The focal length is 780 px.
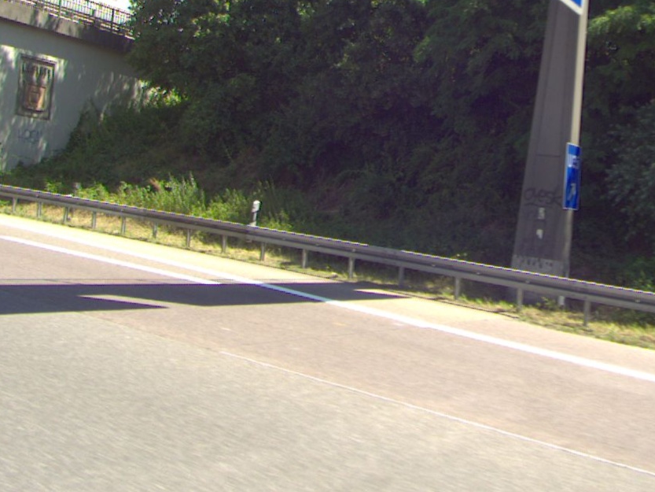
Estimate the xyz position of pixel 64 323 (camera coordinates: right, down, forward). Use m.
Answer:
(-2.58, 0.74, 8.15)

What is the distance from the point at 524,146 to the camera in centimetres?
1811

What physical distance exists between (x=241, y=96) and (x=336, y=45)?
407cm

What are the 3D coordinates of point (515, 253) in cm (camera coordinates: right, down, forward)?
(386, 15, 1555)

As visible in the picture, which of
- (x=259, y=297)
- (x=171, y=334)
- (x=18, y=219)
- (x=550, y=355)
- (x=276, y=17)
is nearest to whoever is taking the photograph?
(x=171, y=334)

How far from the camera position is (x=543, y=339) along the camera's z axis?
11.0 meters

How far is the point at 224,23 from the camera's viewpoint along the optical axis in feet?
84.7

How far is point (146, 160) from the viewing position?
2880 centimetres

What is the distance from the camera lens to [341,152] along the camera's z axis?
24741mm

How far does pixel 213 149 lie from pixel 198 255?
30.2 ft

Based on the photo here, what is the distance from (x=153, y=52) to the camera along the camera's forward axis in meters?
28.6

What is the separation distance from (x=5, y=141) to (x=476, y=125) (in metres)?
18.6

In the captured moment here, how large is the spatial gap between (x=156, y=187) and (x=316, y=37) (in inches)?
264

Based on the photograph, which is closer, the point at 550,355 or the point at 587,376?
the point at 587,376

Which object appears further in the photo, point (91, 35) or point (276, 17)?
point (91, 35)

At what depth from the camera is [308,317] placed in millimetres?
10620

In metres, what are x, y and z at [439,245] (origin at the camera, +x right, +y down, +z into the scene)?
(2.65, -0.03, 17.96)

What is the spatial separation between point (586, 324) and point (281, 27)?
17579 mm

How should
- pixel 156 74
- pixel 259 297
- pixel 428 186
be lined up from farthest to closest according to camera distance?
pixel 156 74 → pixel 428 186 → pixel 259 297

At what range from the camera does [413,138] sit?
22.7 metres

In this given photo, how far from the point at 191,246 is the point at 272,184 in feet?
17.5

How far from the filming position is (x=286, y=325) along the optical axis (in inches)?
380

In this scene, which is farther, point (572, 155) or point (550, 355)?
point (572, 155)
